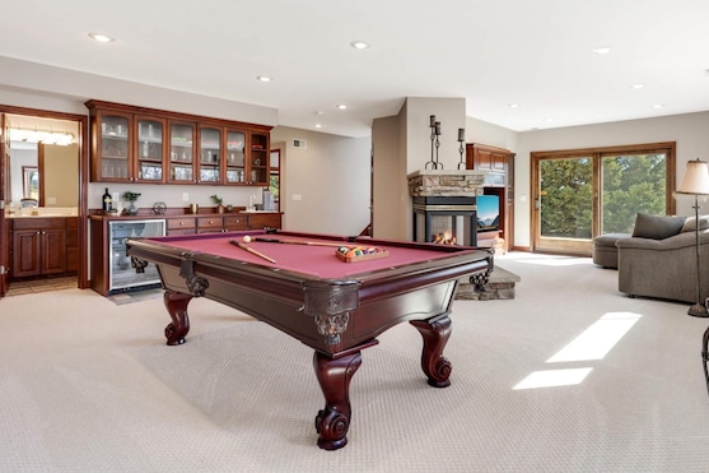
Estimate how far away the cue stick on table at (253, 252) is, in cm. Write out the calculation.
Edges: (231, 239), (276, 262)
Physical size ≈ 30.6 cm
Size in pixels = √((276 - 231)² + (262 - 239)²) = 51 px
Focal length ≈ 410 px
Distance = focal length × physical size / size in pixels = 410 × 30.6 / 51 = 246.0 cm
